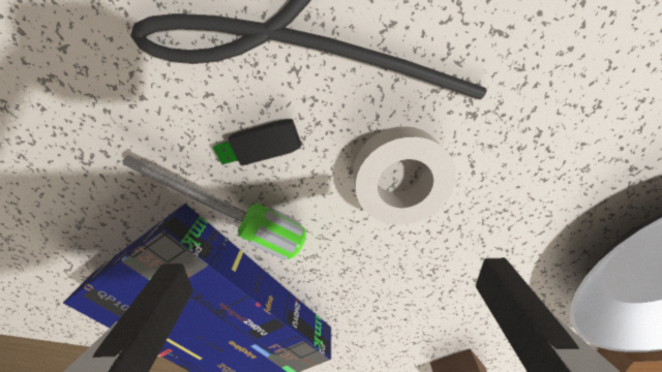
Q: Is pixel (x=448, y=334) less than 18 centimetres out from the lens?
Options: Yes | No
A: No
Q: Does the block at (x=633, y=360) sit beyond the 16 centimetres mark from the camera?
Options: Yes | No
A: Yes
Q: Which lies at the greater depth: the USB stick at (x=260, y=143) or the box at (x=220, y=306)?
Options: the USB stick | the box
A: the box
